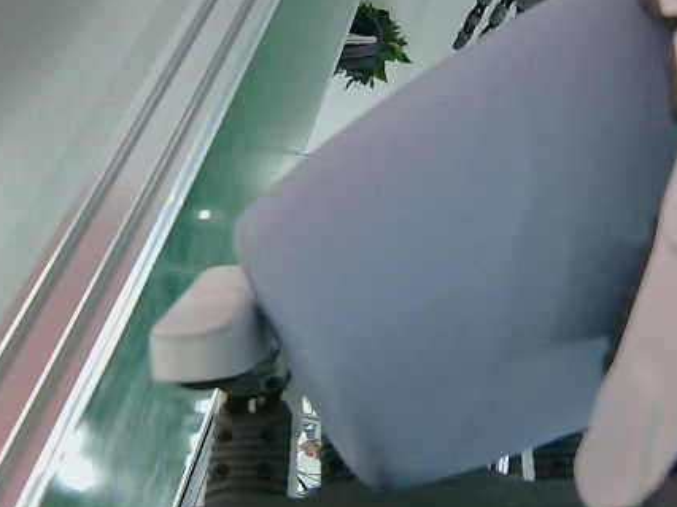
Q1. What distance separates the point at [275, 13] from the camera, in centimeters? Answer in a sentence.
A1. The point at [275, 13] is at a depth of 49.3 centimeters.

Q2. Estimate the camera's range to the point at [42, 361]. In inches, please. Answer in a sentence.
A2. Relative to the camera, the point at [42, 361] sits at a depth of 11.9 inches.

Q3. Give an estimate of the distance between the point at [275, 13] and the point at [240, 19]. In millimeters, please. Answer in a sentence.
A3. Measured in 3D, the distance from the point at [275, 13] to the point at [240, 19] is 58 millimeters.

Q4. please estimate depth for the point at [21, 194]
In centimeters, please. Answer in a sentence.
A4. Along the camera's viewing axis, the point at [21, 194] is 62.9 centimeters out.

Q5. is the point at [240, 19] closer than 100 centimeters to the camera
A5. yes

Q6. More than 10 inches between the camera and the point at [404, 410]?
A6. no

